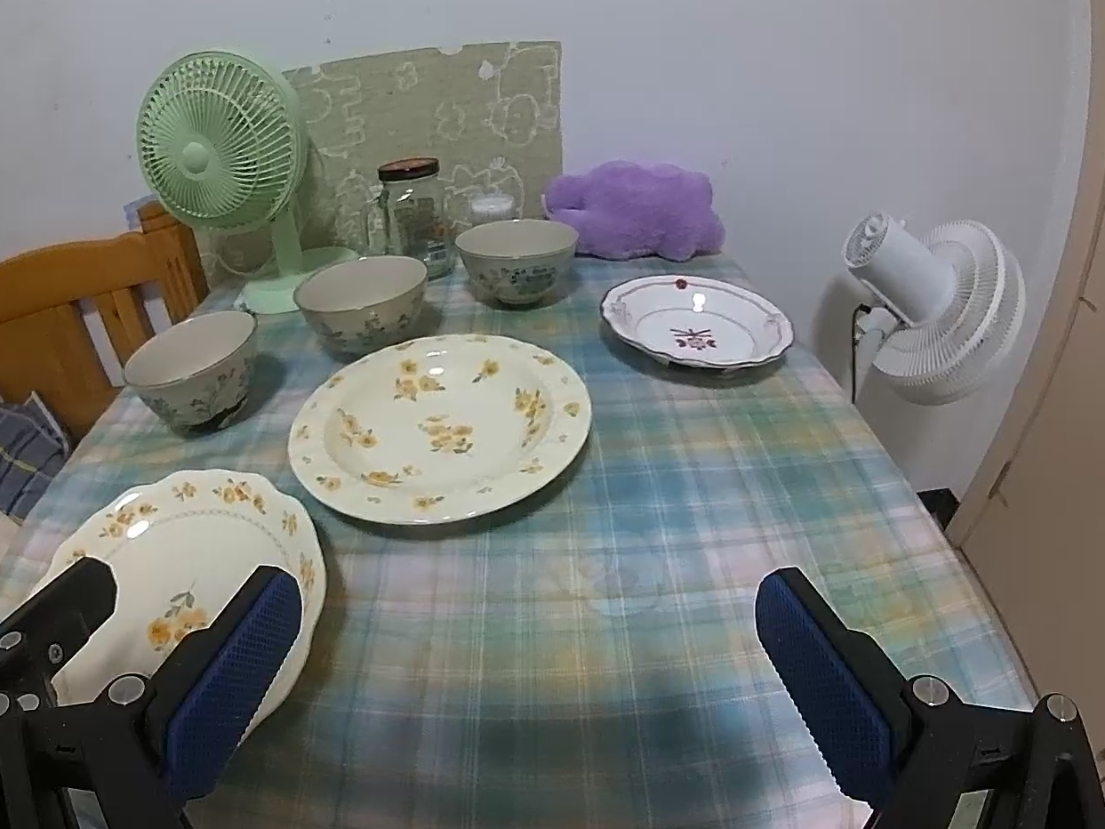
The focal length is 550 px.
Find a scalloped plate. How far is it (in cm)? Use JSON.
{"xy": [435, 430], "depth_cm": 39.1}
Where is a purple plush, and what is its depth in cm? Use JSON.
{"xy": [622, 209], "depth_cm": 62.8}
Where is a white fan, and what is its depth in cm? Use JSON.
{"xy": [943, 330], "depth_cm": 56.2}
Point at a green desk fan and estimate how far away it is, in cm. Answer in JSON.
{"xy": [222, 145], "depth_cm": 43.1}
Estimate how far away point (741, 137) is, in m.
0.648
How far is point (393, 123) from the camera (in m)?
0.631
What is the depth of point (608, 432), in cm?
39.0
